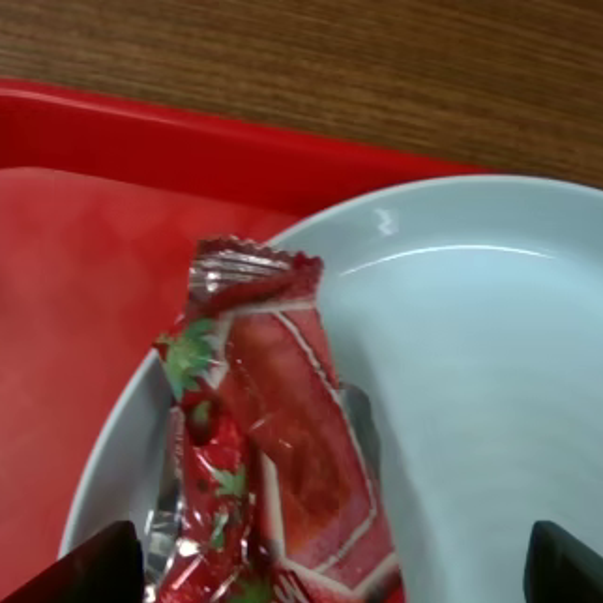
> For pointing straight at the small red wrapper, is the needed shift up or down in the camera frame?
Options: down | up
down
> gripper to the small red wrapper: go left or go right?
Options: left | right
left
